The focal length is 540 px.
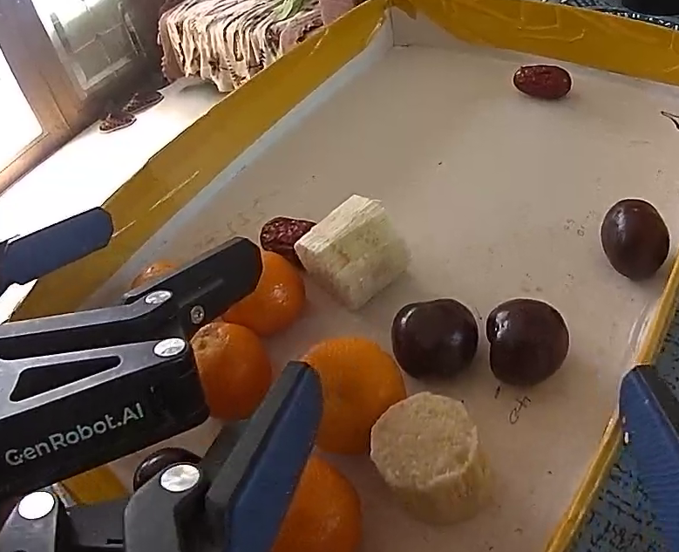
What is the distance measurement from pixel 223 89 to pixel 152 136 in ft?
1.281

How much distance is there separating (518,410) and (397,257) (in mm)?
71

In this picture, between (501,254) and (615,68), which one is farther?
(615,68)

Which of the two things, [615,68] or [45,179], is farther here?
[45,179]

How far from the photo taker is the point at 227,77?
2.043 metres

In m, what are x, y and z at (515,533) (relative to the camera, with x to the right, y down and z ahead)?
(0.047, 0.077, 0.138)

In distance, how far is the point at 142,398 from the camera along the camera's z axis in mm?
113

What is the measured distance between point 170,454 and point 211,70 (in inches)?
88.16

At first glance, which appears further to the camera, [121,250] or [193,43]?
[193,43]

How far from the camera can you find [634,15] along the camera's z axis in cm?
31.5

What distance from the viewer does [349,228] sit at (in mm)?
193

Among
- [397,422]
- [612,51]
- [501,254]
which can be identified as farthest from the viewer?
[612,51]

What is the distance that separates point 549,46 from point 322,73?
0.139 metres

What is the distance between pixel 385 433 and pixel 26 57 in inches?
118.33

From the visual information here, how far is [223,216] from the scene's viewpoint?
271mm

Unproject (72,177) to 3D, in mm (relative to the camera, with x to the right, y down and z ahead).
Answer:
(-1278, -418, 2268)

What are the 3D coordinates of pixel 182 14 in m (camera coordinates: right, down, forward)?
(-0.771, -1.141, 2.162)

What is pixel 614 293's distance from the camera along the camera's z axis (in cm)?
17.9

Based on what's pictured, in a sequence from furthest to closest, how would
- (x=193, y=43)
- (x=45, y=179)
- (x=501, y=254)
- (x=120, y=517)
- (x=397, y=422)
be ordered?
(x=45, y=179), (x=193, y=43), (x=501, y=254), (x=397, y=422), (x=120, y=517)

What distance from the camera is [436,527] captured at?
0.481ft

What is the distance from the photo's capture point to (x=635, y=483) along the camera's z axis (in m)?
0.135

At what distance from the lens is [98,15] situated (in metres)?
2.505

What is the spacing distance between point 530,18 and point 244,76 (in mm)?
1815
